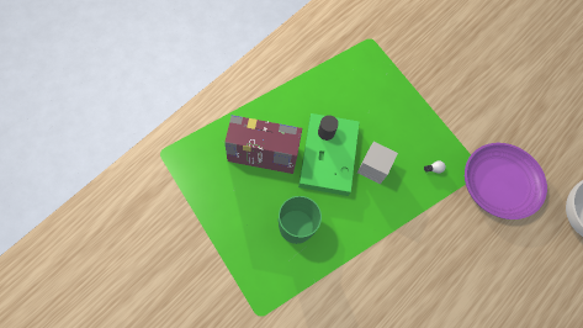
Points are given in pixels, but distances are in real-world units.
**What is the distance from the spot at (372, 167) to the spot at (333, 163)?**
approximately 3 inches

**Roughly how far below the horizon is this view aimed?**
approximately 67°

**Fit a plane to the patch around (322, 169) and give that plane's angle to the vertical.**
approximately 90°

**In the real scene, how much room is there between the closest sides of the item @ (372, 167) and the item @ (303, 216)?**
approximately 5 inches

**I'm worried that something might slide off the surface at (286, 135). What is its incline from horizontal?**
approximately 0°

